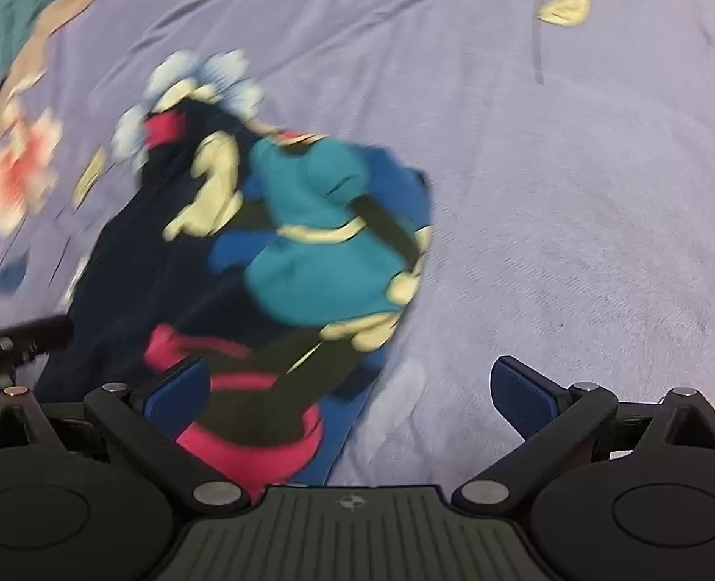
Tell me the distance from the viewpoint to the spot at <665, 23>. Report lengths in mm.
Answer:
242 millimetres
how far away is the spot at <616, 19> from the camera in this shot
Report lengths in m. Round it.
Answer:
0.25 metres
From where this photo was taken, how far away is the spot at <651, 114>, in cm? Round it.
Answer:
23 centimetres
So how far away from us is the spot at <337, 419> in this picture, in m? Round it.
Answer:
0.21 metres
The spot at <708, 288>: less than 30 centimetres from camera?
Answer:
yep
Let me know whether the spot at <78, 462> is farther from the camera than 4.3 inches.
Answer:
nope
